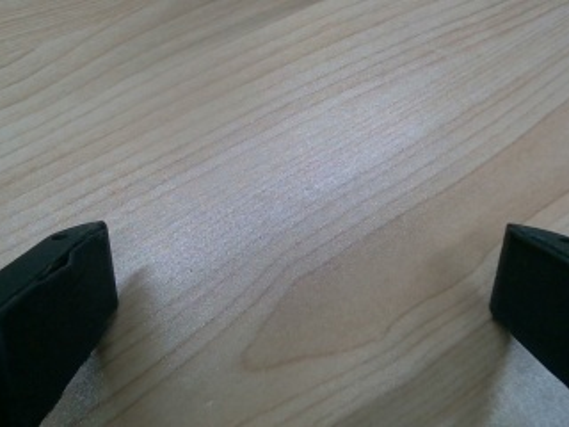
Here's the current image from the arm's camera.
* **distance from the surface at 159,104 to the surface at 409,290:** 9.5 centimetres
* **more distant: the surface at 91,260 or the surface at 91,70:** the surface at 91,70
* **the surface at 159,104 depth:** 12.4 centimetres
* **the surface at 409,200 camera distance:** 11.4 centimetres
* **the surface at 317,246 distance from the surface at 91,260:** 5.7 centimetres
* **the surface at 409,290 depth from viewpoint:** 10.2 centimetres
